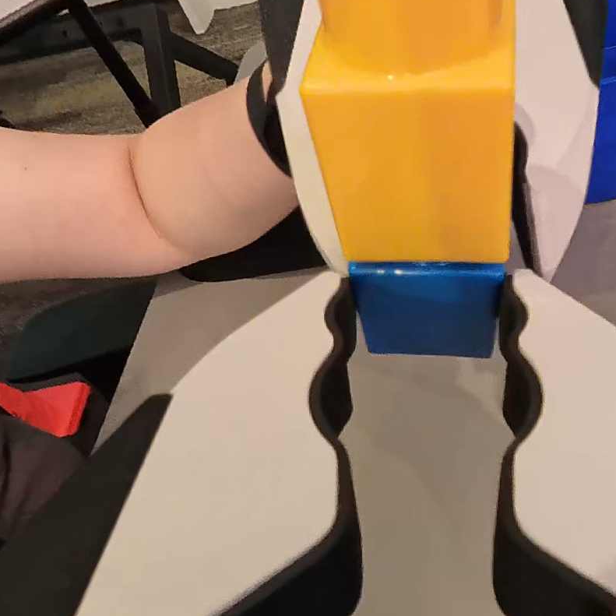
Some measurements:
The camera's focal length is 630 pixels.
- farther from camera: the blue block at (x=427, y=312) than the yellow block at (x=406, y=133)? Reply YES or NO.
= YES
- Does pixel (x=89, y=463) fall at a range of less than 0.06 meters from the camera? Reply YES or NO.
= NO
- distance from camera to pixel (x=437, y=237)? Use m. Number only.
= 0.116
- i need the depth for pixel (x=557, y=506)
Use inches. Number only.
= 2.8
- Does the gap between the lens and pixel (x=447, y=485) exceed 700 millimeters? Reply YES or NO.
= NO
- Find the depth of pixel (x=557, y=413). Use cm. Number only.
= 8.4
